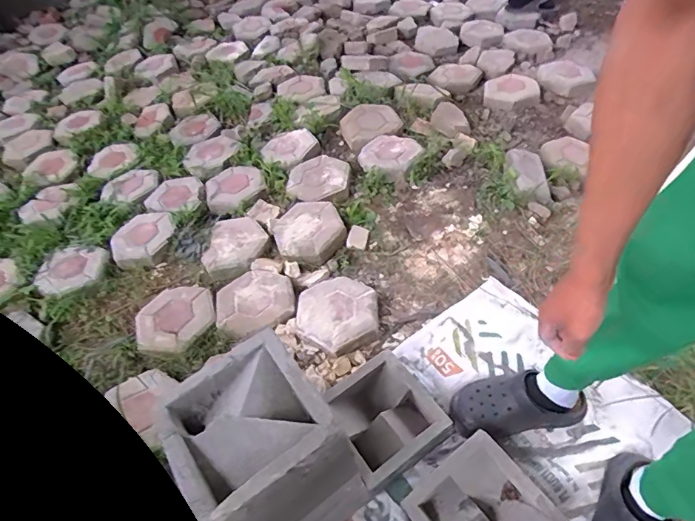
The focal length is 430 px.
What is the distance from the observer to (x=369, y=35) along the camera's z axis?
1.938m

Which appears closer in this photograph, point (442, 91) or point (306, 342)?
point (306, 342)

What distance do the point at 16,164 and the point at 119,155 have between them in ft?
1.328

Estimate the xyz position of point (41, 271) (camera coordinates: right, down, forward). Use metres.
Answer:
(-0.831, 0.029, 1.174)

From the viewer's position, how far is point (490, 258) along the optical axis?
3.761 ft

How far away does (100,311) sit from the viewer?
3.691 feet

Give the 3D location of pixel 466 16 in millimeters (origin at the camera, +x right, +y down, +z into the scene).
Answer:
(579, -1185, 2099)

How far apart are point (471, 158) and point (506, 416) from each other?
33.03 inches

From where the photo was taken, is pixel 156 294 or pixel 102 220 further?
pixel 102 220

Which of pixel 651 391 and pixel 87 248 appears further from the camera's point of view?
pixel 87 248

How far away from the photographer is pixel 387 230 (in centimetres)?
123.7

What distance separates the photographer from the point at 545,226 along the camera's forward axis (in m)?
1.191

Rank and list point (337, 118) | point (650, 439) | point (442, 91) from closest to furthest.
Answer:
point (650, 439)
point (337, 118)
point (442, 91)

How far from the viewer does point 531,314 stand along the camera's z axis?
1.030 m

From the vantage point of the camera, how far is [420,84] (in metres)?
1.682

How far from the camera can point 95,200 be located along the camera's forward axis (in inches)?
52.51

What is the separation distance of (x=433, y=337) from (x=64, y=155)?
51.73 inches

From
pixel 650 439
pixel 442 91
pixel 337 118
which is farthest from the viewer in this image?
pixel 442 91

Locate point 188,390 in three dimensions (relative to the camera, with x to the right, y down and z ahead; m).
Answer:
(-0.218, 0.178, 0.590)

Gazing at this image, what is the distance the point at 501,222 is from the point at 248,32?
1.552 metres

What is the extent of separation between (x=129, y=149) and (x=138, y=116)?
202mm

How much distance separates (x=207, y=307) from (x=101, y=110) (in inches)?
40.91

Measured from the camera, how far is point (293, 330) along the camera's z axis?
103.4cm
